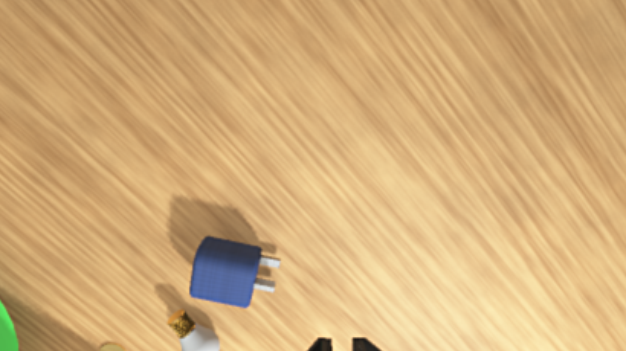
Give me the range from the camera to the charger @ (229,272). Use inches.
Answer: It's 12 in away.
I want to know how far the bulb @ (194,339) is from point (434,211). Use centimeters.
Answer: They're about 22 cm apart.
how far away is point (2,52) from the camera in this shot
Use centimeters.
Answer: Roughly 28 cm.
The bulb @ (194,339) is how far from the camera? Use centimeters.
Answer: Estimated at 33 cm.
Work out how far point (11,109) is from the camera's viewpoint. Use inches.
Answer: 12 in from the camera.
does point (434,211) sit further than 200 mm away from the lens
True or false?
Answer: True.
